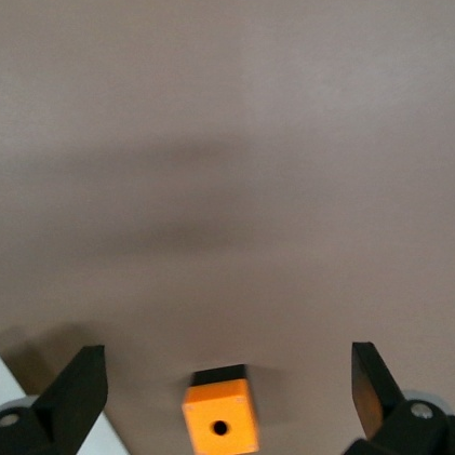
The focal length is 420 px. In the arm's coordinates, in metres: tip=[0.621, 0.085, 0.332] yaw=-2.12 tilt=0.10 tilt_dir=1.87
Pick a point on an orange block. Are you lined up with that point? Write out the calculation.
Orange block: pixel (218, 406)
Going straight down, the gripper lands at: (262, 194)
Gap right in the picture ≈ -0.050 m
Gap up in the picture ≈ -0.238 m
Picture right, in the arm's axes = (cos(yaw), sin(yaw)) = (cos(-2.12), sin(-2.12)) = (-0.522, -0.853)
Picture up, in the arm's axes = (-sin(yaw), cos(yaw)) = (0.853, -0.522)
Move = gap right * picture right + gap up * picture up = -0.050 * (-0.522, -0.853) + (-0.238) * (0.853, -0.522) = (-0.177, 0.167) m
New position = tip + move = (0.621, 0.085) + (-0.177, 0.167) = (0.444, 0.252) m
Distance to move = sqrt((-0.177)^2 + 0.167^2) = 0.243 m
Lined up (within 0.02 m)? 0.243 >= 0.02, so no
